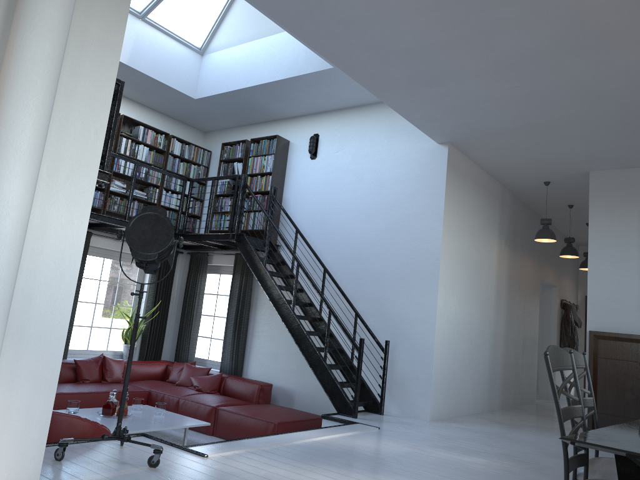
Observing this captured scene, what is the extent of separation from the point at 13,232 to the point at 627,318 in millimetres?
6765

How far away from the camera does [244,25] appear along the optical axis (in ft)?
25.3

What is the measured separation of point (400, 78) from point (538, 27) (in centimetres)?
141

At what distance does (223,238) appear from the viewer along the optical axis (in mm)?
7549

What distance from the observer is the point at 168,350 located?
9.02m

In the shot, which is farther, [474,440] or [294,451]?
[474,440]

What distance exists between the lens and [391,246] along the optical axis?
7.03m

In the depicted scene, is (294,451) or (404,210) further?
(404,210)

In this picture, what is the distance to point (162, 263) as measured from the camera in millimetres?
8815

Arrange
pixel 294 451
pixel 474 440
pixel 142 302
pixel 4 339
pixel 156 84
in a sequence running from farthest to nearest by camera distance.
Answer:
pixel 142 302 → pixel 156 84 → pixel 474 440 → pixel 294 451 → pixel 4 339

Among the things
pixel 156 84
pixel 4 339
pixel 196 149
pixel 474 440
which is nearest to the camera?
pixel 4 339

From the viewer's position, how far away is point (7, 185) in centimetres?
239

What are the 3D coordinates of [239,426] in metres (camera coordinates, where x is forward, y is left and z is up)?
(6.41, 0.94, -2.42)

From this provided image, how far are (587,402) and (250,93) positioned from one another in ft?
20.2

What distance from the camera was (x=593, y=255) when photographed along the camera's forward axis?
7107 mm

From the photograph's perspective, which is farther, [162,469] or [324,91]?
[324,91]

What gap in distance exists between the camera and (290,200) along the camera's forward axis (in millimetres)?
8218

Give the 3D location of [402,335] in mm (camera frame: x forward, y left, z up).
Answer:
(6678, -991, -1417)

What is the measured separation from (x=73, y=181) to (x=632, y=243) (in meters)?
6.53

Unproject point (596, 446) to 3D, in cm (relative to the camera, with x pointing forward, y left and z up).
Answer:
(150, -75, -62)

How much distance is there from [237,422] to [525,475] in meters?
3.43

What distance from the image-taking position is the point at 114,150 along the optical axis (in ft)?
26.4

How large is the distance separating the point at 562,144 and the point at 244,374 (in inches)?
207
